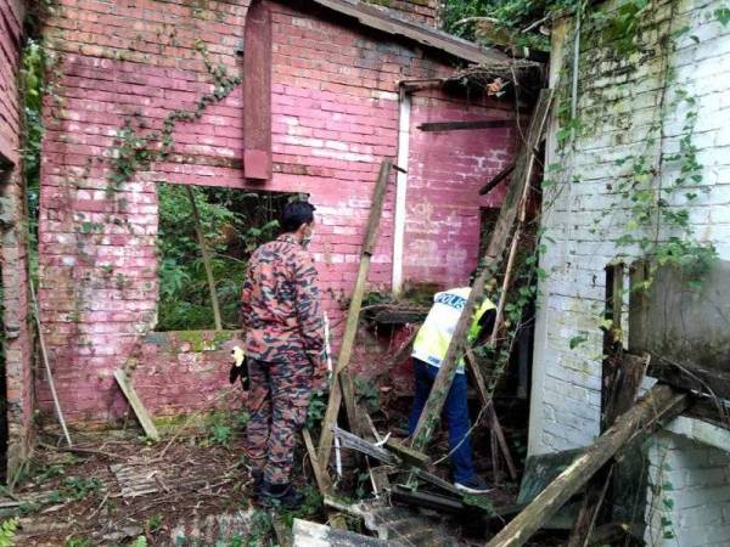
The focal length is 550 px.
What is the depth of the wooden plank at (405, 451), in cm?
349.0
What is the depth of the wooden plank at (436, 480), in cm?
332.2
